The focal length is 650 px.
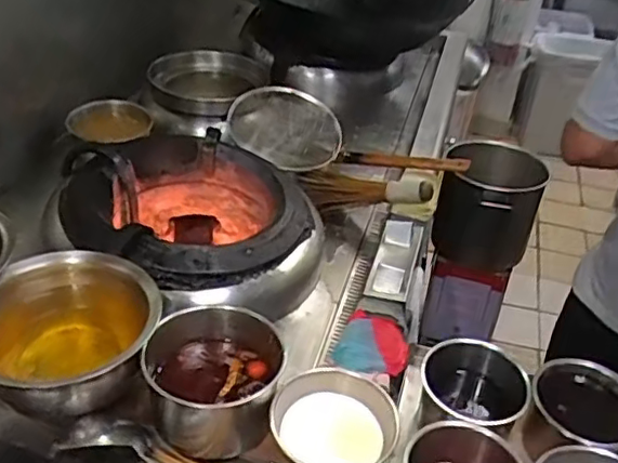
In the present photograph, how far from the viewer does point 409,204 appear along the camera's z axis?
1341mm

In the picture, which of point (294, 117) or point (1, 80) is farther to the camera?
point (294, 117)

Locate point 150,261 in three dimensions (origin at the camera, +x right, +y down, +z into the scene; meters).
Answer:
(-0.266, 0.050, 1.091)

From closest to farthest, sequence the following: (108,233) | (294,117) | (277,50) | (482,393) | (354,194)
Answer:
(482,393), (108,233), (354,194), (294,117), (277,50)

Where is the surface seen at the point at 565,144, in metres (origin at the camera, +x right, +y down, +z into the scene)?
(0.409, -0.139, 1.034)

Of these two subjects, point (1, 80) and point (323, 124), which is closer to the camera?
point (1, 80)

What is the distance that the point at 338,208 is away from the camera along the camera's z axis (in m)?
1.42

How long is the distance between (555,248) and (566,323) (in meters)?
1.31

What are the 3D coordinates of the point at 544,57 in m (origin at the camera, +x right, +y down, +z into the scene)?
(0.951, -0.700, 2.611)

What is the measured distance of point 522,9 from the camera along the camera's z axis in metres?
2.55

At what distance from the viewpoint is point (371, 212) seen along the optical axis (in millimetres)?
1431

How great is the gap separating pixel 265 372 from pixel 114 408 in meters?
0.22

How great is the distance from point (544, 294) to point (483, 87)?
917 mm

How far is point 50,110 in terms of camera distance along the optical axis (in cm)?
160.0

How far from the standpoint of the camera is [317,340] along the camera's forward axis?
1184mm

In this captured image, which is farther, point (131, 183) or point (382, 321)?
point (131, 183)

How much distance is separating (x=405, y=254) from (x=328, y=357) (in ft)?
0.99

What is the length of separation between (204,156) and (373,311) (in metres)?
0.52

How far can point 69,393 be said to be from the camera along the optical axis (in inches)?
33.41

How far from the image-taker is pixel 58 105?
163.2 centimetres

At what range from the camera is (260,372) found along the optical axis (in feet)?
3.10

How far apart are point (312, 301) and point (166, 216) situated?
0.44 metres

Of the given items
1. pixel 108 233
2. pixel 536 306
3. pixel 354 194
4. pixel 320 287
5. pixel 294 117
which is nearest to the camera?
pixel 108 233
